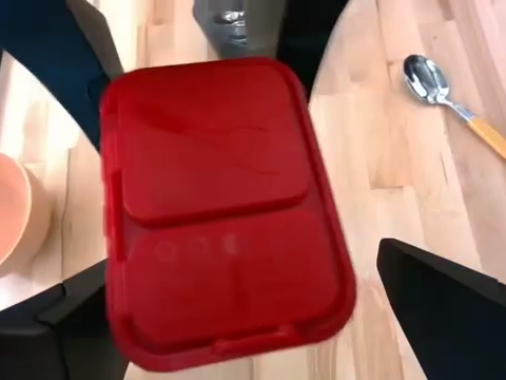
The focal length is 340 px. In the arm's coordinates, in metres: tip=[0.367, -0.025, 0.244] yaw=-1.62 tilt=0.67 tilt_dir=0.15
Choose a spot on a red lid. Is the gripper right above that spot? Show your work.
Red lid: at (230, 283)
Spot straight below the gripper: (268, 252)
Offset right in the picture ≈ -0.003 m
Offset up in the picture ≈ -0.012 m
Picture right, in the arm's axes = (cos(yaw), sin(yaw)) = (cos(-1.62), sin(-1.62)) = (-0.049, -0.999)
Picture up, in the arm's axes = (-sin(yaw), cos(yaw)) = (0.999, -0.049)
Move = offset right · picture right + offset up · picture up = -0.003 · (-0.049, -0.999) + (-0.012) · (0.999, -0.049) = (-0.012, 0.004) m
Target = tip + move = (0.367, -0.025) + (-0.012, 0.004) = (0.355, -0.021) m
Distance to move = √((-0.012)² + 0.004²) = 0.013 m
Lined up (within 0.02 m)? 0.013 < 0.02, so yes
